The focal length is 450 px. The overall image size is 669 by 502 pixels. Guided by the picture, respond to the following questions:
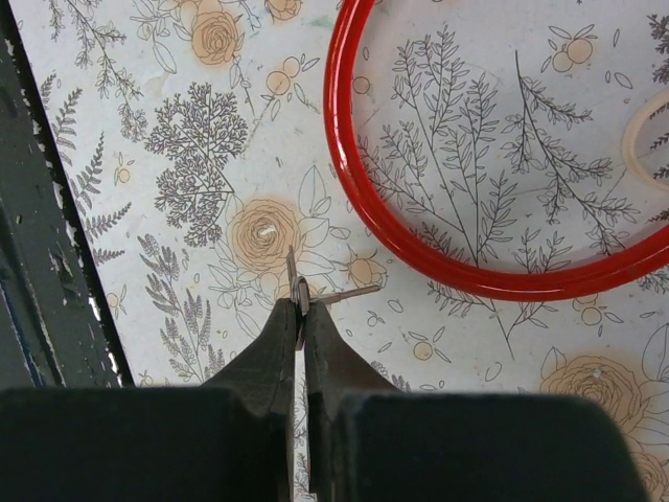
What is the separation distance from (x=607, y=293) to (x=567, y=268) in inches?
0.79

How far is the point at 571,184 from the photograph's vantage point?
205 mm

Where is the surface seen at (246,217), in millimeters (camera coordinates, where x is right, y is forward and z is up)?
(-47, 236, 18)

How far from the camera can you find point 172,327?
0.251m

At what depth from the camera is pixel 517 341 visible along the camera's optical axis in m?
0.216

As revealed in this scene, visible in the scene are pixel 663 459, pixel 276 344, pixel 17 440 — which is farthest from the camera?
pixel 663 459

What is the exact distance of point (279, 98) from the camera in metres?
0.227

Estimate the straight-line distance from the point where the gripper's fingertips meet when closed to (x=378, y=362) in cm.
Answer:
9.4

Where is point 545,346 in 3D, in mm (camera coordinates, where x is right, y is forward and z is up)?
(97, 214, -44)

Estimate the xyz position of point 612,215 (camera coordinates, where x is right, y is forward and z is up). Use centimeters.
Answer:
(12.0, 20.3, 1.5)

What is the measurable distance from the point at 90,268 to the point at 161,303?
5.2 centimetres

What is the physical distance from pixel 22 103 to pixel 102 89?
0.188 ft

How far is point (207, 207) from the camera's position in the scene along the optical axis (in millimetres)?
240

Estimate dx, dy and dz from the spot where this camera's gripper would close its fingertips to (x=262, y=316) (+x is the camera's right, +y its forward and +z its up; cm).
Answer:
(-2.8, 9.1, -1.5)

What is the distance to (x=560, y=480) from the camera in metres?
0.031

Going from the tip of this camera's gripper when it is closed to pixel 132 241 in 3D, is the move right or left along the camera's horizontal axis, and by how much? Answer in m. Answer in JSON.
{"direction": "left", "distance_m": 0.105}

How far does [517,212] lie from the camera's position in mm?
210

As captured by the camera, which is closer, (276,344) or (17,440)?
(17,440)

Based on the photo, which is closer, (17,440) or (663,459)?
(17,440)

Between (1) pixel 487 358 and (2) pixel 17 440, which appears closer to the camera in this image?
(2) pixel 17 440

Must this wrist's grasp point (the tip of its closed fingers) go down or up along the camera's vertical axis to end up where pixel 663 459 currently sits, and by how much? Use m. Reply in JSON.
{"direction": "down", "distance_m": 0.073}

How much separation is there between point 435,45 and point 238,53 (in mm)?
97

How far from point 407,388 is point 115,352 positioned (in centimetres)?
17.1

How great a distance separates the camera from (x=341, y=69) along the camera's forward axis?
0.675ft

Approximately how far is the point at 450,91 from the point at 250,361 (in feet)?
0.552

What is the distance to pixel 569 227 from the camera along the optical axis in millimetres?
207

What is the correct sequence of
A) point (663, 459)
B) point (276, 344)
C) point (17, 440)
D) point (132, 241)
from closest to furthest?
point (17, 440), point (276, 344), point (663, 459), point (132, 241)
